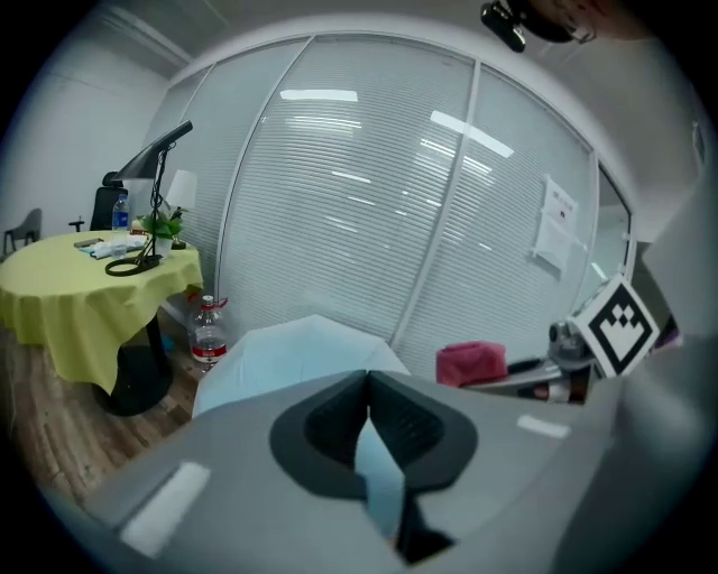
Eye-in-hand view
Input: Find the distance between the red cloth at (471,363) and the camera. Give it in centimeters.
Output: Approximately 15 centimetres
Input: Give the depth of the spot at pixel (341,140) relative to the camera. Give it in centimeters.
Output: Approximately 70 centimetres
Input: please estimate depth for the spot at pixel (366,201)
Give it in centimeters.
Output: Approximately 77 centimetres
